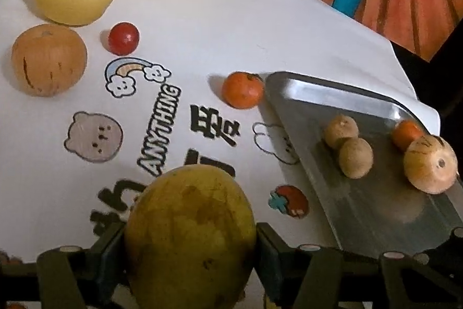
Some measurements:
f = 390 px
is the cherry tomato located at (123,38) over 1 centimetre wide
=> yep
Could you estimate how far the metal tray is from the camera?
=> 26.1 centimetres
